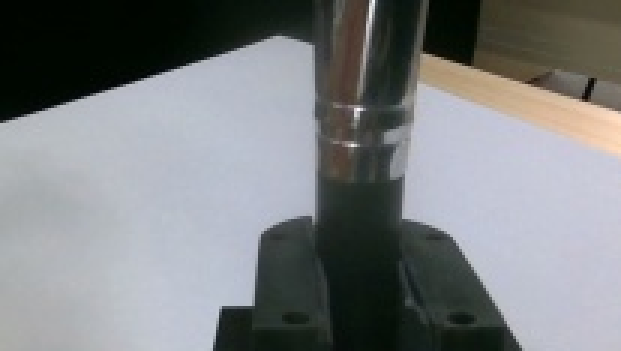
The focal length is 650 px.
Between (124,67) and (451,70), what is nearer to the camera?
(451,70)

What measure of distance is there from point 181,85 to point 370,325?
51.9 cm

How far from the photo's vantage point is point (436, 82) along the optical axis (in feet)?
1.95

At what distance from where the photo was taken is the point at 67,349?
296 millimetres

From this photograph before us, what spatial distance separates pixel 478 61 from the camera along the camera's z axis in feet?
6.08

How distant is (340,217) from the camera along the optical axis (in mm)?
88

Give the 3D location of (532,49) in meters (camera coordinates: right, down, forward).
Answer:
(0.565, -0.318, 1.709)

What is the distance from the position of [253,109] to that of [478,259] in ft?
0.82

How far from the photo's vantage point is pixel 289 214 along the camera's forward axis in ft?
1.25

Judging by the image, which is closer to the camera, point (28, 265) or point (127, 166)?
point (28, 265)

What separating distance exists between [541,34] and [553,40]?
0.04 meters

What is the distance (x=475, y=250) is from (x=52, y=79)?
2.282 feet

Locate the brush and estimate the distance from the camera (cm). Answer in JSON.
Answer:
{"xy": [358, 175], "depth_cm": 8.6}

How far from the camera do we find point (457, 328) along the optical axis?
0.07 meters

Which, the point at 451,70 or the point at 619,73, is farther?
the point at 619,73

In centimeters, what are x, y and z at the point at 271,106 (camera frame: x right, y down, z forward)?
(-3.1, -5.3, 52.1)

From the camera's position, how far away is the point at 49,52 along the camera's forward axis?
2.779 feet

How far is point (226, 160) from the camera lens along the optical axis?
1.474ft
